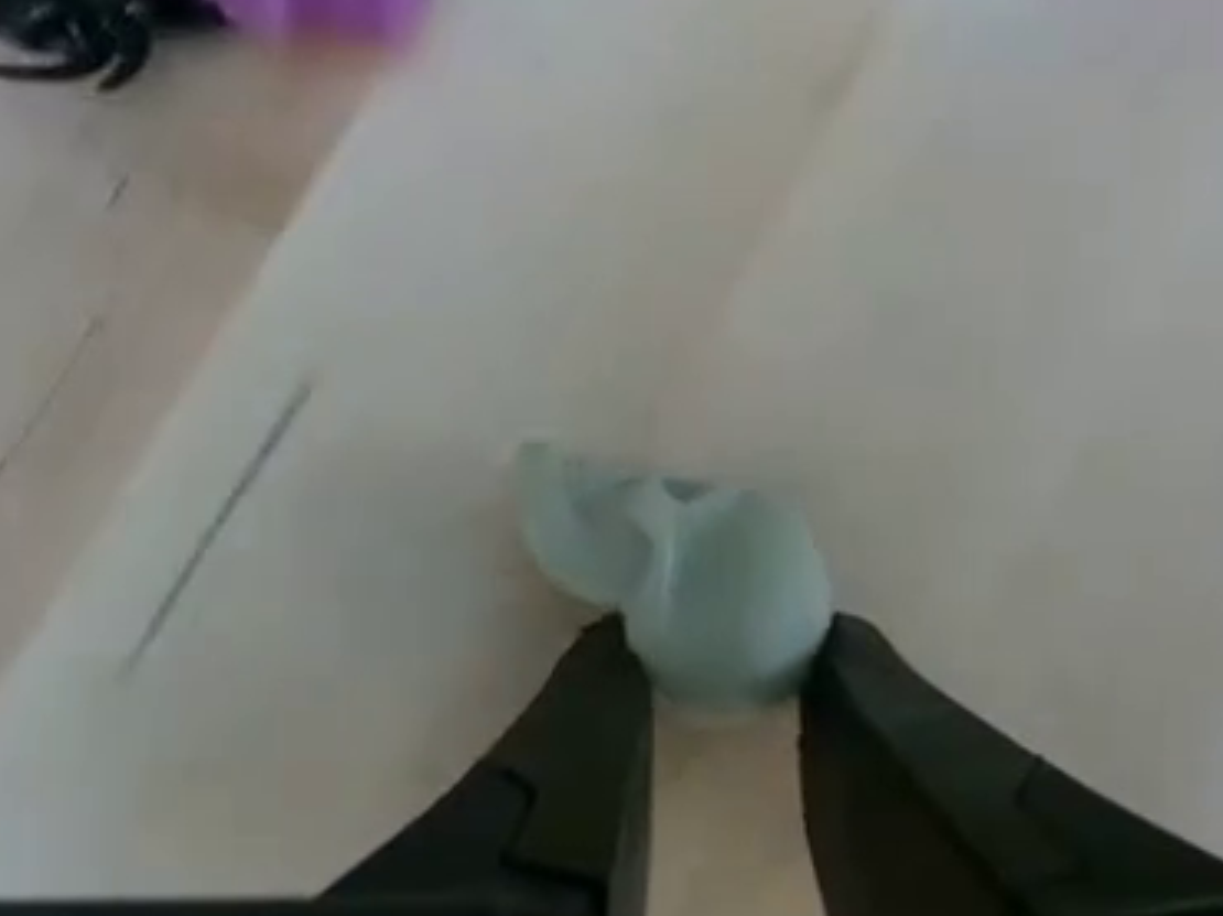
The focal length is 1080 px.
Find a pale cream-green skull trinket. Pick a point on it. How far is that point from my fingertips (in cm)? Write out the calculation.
Where the fingertips would meet: pixel (745, 685), depth ≈ 10.9 cm
Pale cream-green skull trinket: pixel (679, 570), depth ≈ 10.4 cm
Ahead = object depth − fingertip depth = 10.4 − 10.9 = -0.5 cm
Right of the fingertips ≈ -0.7 cm
Down from the fingertips ≈ -1.2 cm
Straight-line distance = √(ahead² + right² + down²) = √((-0.5)² + (-0.7)² + (-1.2)²) = 1.5 cm
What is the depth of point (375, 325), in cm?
11.7
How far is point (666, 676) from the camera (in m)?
0.10
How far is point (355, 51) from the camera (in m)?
0.12
